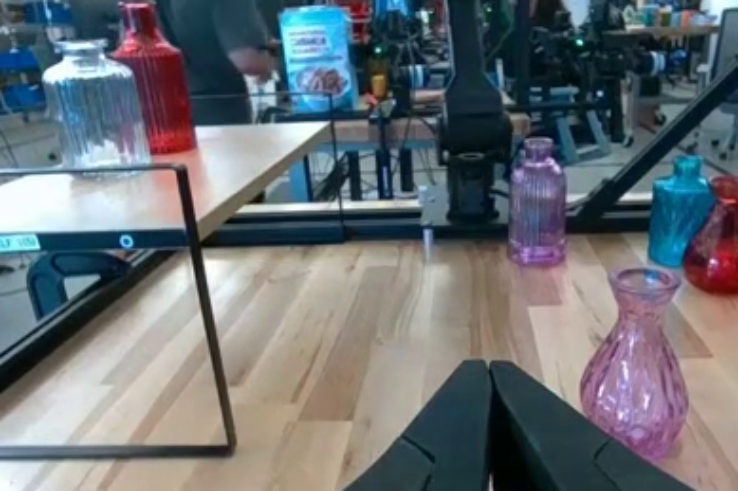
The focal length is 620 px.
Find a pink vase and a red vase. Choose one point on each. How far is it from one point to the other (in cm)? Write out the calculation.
Pink vase: at (634, 391), depth ~ 34.0 cm
Red vase: at (723, 251), depth ~ 56.3 cm
Offset in the image plane ~ 17.7 cm
Depth offset = 56.3 - 34.0 = 22.3 cm
Straight-line distance = sqrt(offset in the image plane**2 + depth offset**2) = sqrt(17.7**2 + 22.3**2) = 28.5 cm
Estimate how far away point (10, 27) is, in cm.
381.7
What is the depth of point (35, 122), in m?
4.190
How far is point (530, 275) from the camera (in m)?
0.637
